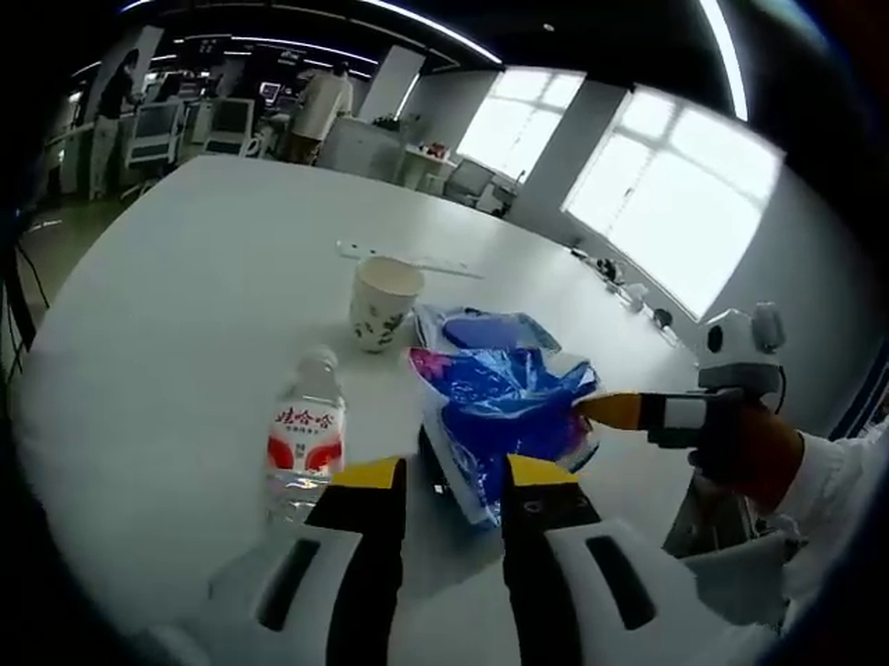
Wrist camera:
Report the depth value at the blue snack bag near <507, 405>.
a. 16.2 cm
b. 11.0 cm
a
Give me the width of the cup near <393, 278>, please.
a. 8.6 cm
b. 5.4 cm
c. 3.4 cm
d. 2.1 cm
b
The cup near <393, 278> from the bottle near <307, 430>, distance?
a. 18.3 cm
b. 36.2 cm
a
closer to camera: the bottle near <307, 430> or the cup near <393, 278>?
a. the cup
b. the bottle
b
